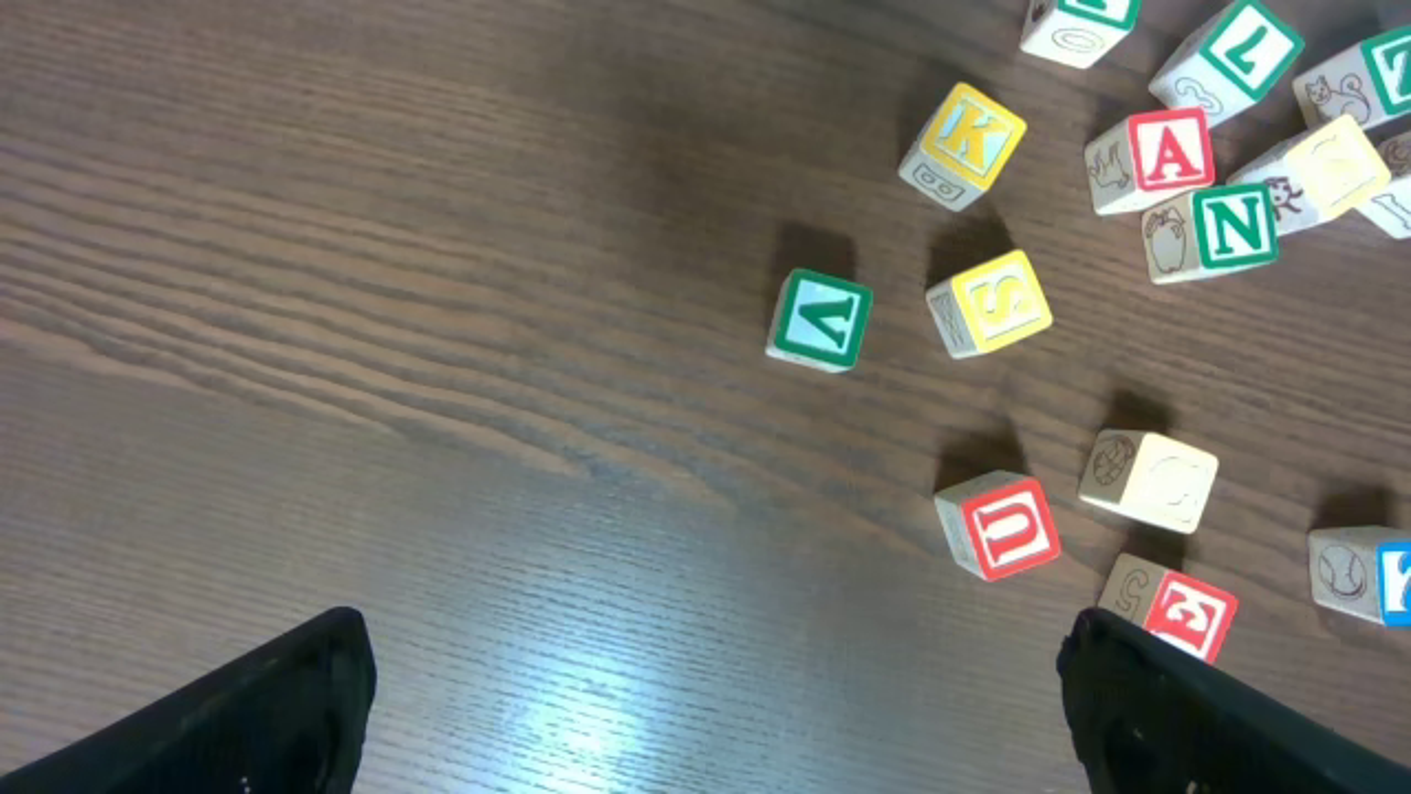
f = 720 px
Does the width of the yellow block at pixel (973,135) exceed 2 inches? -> no
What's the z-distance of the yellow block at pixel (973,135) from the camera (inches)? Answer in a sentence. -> The yellow block at pixel (973,135) is at a depth of 10.2 inches.
